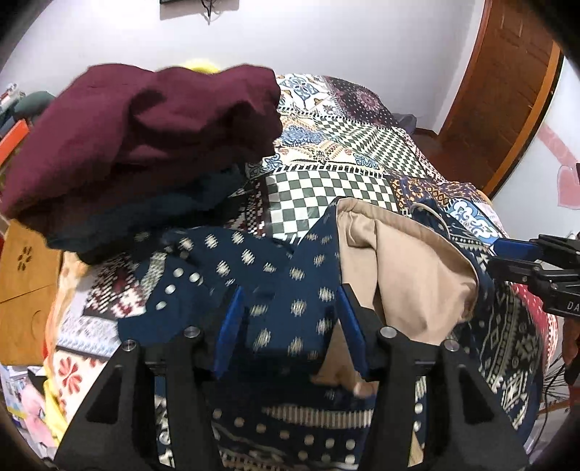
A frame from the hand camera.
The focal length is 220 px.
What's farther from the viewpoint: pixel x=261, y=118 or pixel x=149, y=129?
pixel x=261, y=118
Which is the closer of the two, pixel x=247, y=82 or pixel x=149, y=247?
pixel x=247, y=82
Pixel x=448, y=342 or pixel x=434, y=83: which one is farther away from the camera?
pixel x=434, y=83
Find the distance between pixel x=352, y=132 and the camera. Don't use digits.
forty-seven centimetres
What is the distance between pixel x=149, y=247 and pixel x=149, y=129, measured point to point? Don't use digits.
twelve centimetres
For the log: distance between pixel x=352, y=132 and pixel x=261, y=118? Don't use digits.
thirty-nine centimetres
